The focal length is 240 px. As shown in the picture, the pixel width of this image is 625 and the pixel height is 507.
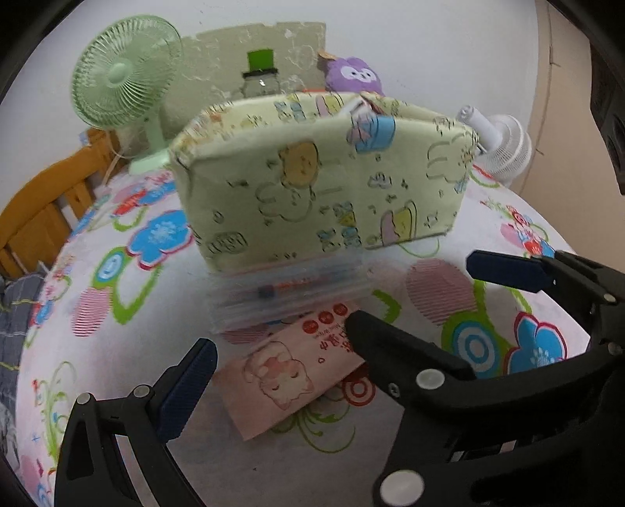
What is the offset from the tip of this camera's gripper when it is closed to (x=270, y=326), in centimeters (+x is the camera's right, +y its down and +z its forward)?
(-2.6, -0.3, 0.8)

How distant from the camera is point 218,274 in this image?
0.492 ft

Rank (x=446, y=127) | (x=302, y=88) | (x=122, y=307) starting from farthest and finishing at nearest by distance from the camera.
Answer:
1. (x=302, y=88)
2. (x=122, y=307)
3. (x=446, y=127)

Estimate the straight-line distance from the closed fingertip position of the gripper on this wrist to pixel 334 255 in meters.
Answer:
0.050

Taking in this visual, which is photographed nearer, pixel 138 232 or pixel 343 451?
pixel 343 451

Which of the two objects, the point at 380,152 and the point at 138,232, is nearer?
the point at 380,152

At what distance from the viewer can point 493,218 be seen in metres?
0.215

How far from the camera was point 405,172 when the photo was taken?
0.420ft

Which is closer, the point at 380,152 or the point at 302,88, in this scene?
the point at 380,152

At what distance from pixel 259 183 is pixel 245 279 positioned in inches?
2.10

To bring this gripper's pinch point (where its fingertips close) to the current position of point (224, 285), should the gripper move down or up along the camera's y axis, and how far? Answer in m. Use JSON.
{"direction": "up", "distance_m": 0.027}

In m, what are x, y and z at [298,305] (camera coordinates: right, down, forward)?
(-0.009, 0.018, 0.130)

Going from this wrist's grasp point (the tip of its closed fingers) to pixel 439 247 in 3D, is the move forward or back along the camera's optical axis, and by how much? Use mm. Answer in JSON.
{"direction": "forward", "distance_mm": 50}

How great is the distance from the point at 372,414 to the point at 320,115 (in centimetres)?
26.4

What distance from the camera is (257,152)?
0.093 m

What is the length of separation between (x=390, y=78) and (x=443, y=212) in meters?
0.626

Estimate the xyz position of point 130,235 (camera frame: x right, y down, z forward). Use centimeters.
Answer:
(-20.5, -4.2, 20.8)

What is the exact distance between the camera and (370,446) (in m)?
0.090

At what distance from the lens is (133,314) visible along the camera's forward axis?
141 mm

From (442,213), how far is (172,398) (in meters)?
0.201

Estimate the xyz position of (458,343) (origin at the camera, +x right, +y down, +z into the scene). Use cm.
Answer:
(8.8, 4.3, 12.4)

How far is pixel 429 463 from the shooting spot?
0.032 metres

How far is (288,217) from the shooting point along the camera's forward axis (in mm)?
126

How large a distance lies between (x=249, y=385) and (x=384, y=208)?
0.128 meters

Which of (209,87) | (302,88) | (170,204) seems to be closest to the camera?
(170,204)

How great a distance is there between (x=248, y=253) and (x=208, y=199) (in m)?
0.043

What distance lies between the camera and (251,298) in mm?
127
